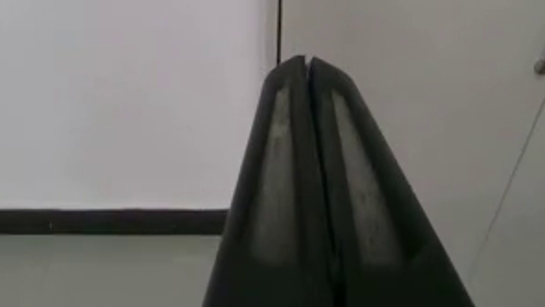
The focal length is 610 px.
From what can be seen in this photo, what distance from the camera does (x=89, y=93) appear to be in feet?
3.109

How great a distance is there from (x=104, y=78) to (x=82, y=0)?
0.139 m

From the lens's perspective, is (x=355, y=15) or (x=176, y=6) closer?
(x=355, y=15)

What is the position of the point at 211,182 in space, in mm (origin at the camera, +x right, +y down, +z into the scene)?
(-117, 51, 1105)

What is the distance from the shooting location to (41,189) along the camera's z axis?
1105 millimetres

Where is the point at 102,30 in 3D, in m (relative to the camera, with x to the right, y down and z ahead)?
(-0.253, -0.180, 0.866)

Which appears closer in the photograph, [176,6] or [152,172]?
[176,6]

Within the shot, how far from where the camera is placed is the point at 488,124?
0.617 m

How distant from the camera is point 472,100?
0.590 metres

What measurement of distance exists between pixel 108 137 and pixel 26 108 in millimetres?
139

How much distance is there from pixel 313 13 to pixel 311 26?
0.043 ft

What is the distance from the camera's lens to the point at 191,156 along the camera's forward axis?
3.464 ft

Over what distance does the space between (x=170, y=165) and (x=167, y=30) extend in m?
0.287

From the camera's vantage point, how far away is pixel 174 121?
99.6 cm

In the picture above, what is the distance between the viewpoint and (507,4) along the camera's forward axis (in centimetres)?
51.2

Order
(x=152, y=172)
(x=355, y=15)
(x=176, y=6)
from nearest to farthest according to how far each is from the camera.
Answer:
(x=355, y=15) → (x=176, y=6) → (x=152, y=172)

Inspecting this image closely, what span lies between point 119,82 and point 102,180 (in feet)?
0.776

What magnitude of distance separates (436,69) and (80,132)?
0.655 meters

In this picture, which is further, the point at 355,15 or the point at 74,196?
the point at 74,196

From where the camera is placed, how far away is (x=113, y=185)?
1104 mm

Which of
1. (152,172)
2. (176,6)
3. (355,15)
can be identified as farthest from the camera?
(152,172)

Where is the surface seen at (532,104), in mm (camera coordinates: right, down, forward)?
(254, -49, 599)

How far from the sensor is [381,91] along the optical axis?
573 mm
